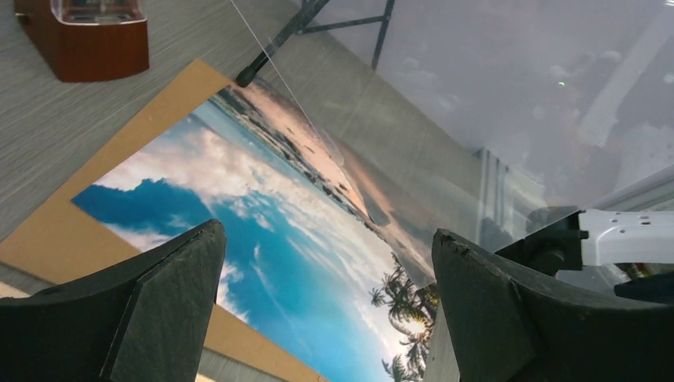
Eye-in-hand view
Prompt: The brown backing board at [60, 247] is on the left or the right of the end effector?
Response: Left

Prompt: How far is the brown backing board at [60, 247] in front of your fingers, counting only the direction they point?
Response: 6.2 centimetres

